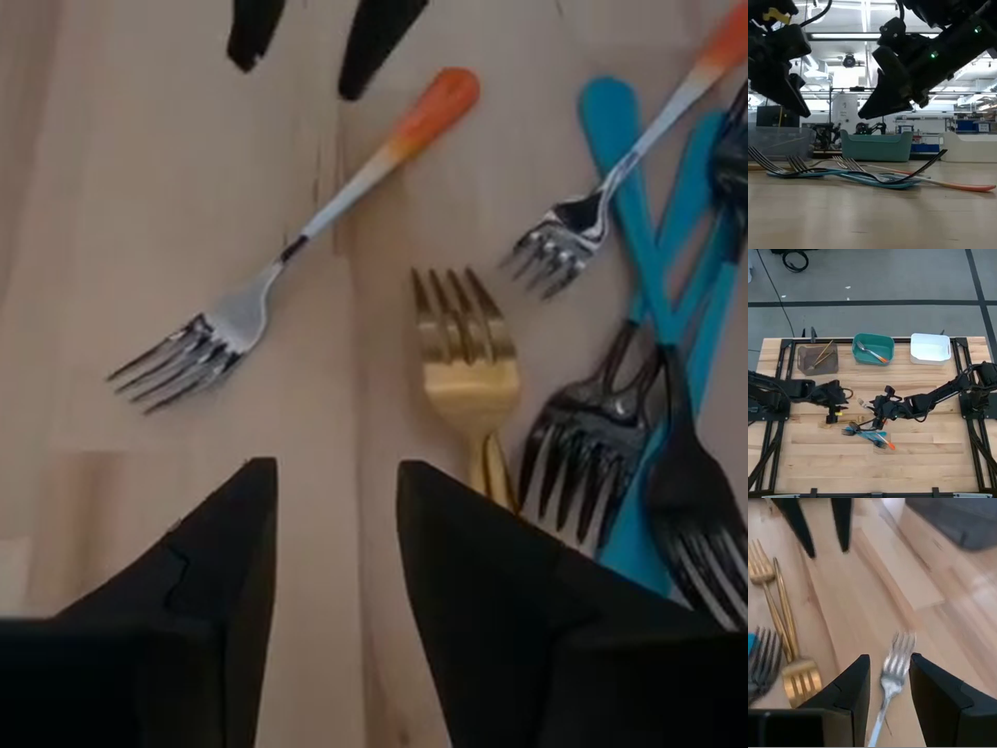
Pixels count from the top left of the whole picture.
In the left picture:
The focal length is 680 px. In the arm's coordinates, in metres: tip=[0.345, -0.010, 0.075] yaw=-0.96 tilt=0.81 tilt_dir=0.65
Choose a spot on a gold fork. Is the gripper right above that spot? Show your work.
Gold fork: pixel (466, 373)
Where the gripper would land: (334, 586)
Gap right in the image: about 0.038 m
Gap up in the image: about 0.053 m
Image right, in the arm's axes = (cos(yaw), sin(yaw)) = (cos(-0.96), sin(-0.96)) = (0.574, -0.819)
Image up, in the arm's axes = (-sin(yaw), cos(yaw)) = (0.819, 0.574)
Move = gap right * image right + gap up * image up = 0.038 * (0.574, -0.819) + 0.053 * (0.819, 0.574) = (0.065, -0.001) m
Goal = tip + move = (0.345, -0.010) + (0.065, -0.001) = (0.410, -0.011) m
Distance to move = sqrt(0.065^2 + (-0.001)^2) = 0.065 m
Lined up (within 0.02 m)? 0.065 >= 0.02, so no
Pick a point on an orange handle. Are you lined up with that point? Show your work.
Orange handle: pixel (302, 245)
Where the gripper would land: (334, 586)
Gap right in the image: about -0.007 m
Gap up in the image: about 0.107 m
Image right, in the arm's axes = (cos(yaw), sin(yaw)) = (cos(-0.96), sin(-0.96)) = (0.574, -0.819)
Image up, in the arm's axes = (-sin(yaw), cos(yaw)) = (0.819, 0.574)
Move = gap right * image right + gap up * image up = -0.007 * (0.574, -0.819) + 0.107 * (0.819, 0.574) = (0.084, 0.067) m
Goal = tip + move = (0.345, -0.010) + (0.084, 0.067) = (0.429, 0.057) m
Distance to move = sqrt(0.084^2 + 0.067^2) = 0.107 m
Lined up (within 0.02 m)? 0.107 >= 0.02, so no
